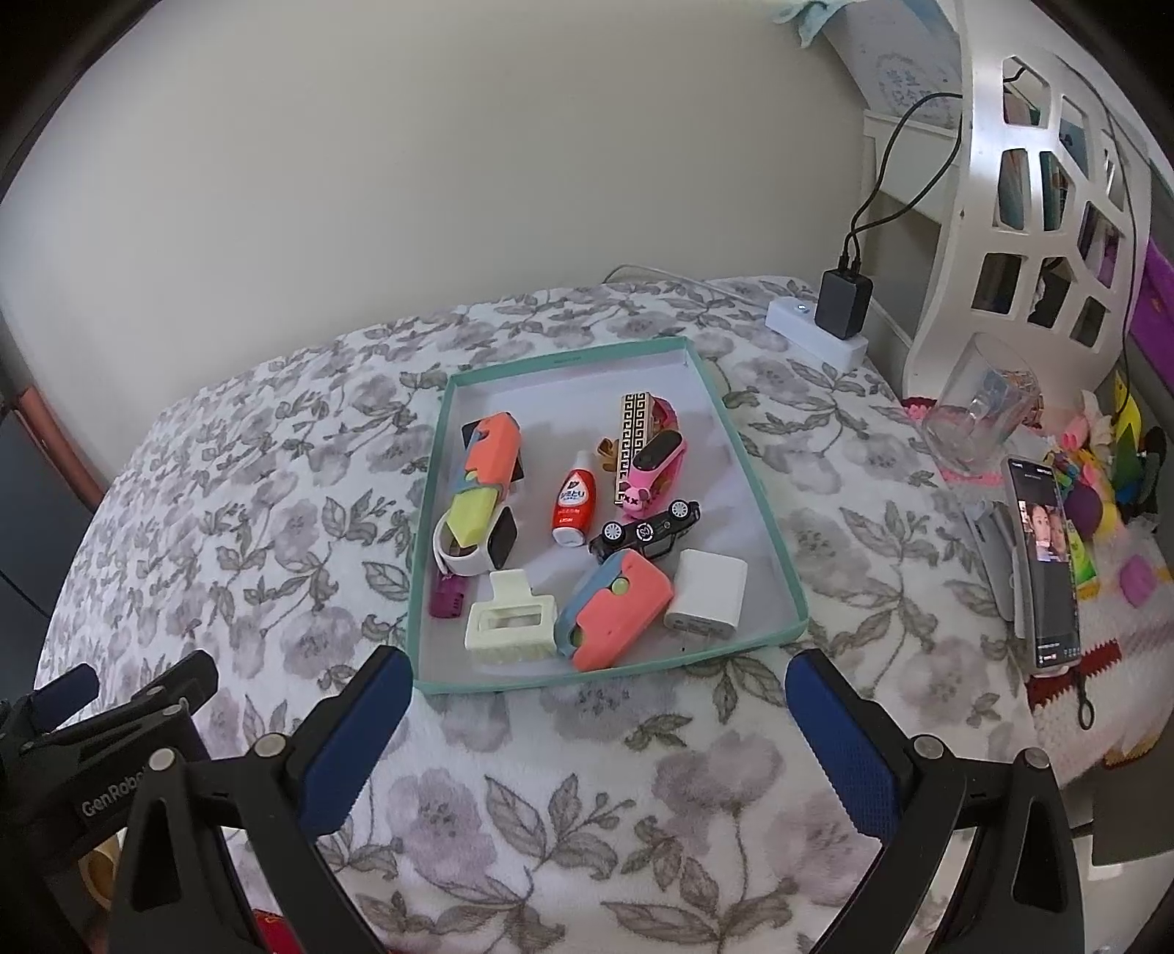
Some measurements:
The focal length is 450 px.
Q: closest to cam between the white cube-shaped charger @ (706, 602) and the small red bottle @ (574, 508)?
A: That's the white cube-shaped charger.
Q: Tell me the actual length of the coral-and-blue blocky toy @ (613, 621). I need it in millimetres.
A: It comes to about 69 millimetres.
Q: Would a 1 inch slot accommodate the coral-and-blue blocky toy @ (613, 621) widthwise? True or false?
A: false
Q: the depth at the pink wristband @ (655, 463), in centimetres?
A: Somewhere near 27.4 centimetres.
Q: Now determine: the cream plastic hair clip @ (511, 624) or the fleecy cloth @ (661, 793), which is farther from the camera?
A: the cream plastic hair clip
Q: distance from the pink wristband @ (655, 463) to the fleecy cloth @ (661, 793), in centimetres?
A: 19.1 centimetres or so.
